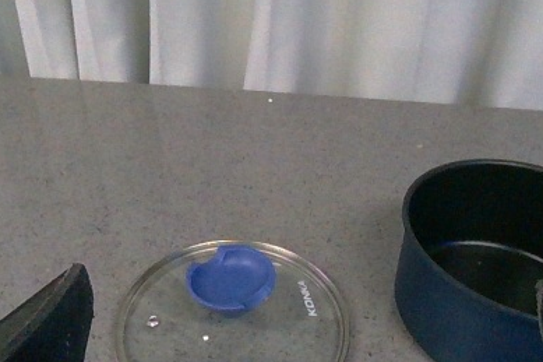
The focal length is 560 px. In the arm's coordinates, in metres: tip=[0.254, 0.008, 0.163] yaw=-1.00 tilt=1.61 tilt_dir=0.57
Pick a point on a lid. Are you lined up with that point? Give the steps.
Lid: pixel (233, 334)
Where the gripper would land if lowered vertically: below the picture
Error right in the picture ~ -0.020 m
Error up in the picture ~ 0.216 m
Picture right, in the arm's axes = (cos(yaw), sin(yaw)) = (cos(-1.00), sin(-1.00)) = (0.540, -0.841)
Picture up, in the arm's axes = (-sin(yaw), cos(yaw)) = (0.841, 0.540)
Move = error right * picture right + error up * picture up = -0.020 * (0.540, -0.841) + 0.216 * (0.841, 0.540) = (0.171, 0.133) m
Target = tip + move = (0.254, 0.008) + (0.171, 0.133) = (0.425, 0.141) m
Length of the move = sqrt(0.171**2 + 0.133**2) = 0.217 m
Lined up (within 0.02 m)? 0.217 >= 0.02, so no
